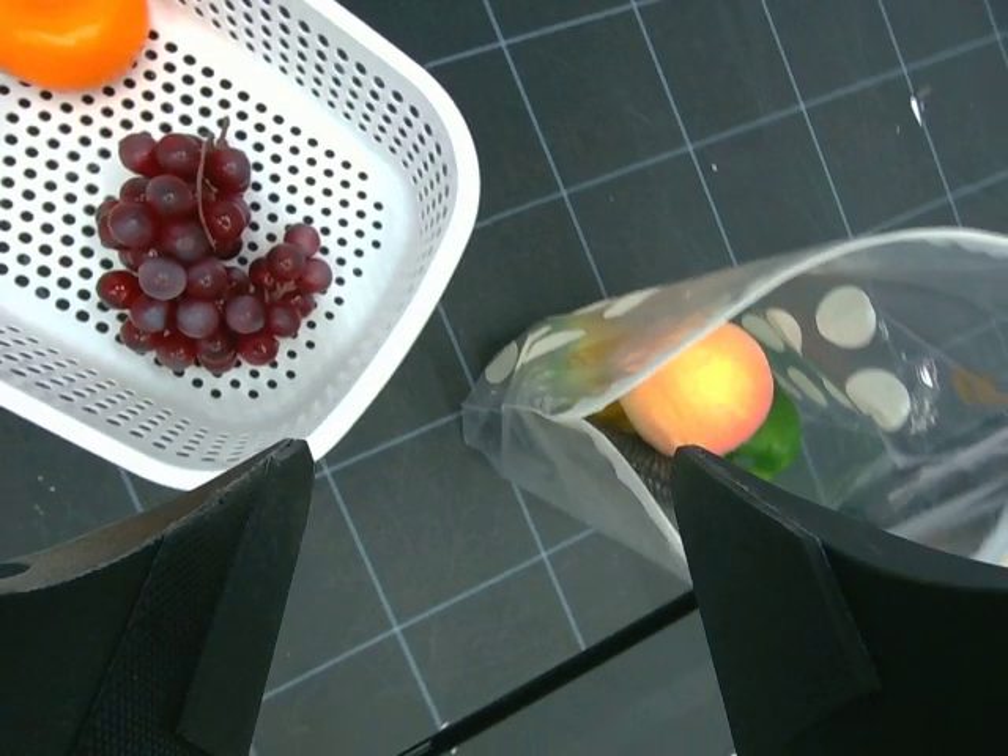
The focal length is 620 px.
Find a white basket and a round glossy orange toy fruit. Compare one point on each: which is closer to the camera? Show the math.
White basket: at (363, 145), depth ≈ 38.2 cm
Round glossy orange toy fruit: at (709, 397), depth ≈ 30.0 cm
Comparison: 30.0 < 38.2
Closer: round glossy orange toy fruit
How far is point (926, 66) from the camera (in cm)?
49.5
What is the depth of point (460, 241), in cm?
31.5
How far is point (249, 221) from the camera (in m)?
0.349
